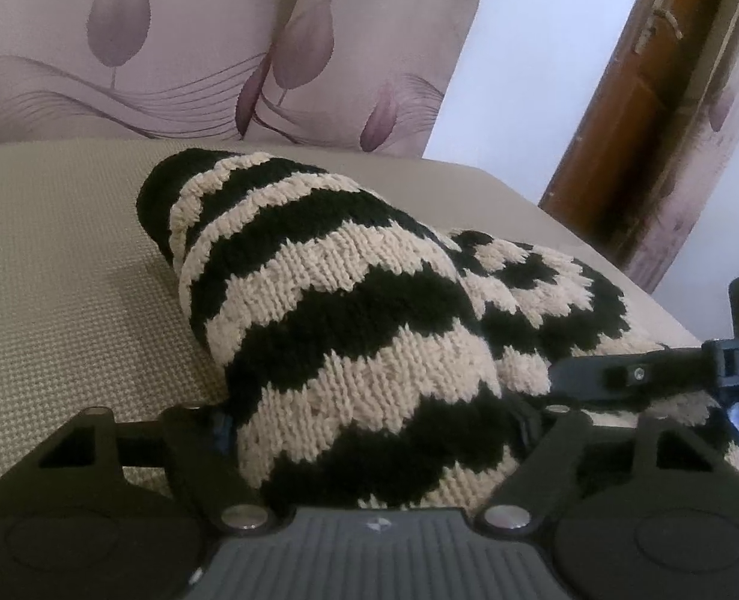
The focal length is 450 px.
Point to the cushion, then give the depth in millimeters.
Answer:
[23, 300], 159 millimeters

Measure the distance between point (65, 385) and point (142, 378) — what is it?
0.033 meters

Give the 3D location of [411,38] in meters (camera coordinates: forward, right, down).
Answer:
(0.400, 0.042, -0.269)

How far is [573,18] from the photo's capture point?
1.776ft

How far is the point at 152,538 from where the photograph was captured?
0.053m

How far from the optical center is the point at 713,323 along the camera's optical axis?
124.4cm

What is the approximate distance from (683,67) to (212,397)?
1334mm

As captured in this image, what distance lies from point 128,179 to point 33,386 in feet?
0.592

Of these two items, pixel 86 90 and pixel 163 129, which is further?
pixel 163 129

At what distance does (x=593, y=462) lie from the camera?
0.255 ft

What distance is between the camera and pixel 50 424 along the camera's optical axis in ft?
0.414

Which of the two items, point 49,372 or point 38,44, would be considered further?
point 38,44

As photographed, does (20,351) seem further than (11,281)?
No

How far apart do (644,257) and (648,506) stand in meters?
1.371

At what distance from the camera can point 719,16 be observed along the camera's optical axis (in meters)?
0.761

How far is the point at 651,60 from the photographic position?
758 millimetres

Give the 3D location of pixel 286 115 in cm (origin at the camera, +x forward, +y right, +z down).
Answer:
(38.5, -7.8, -17.1)

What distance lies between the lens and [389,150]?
1.677ft
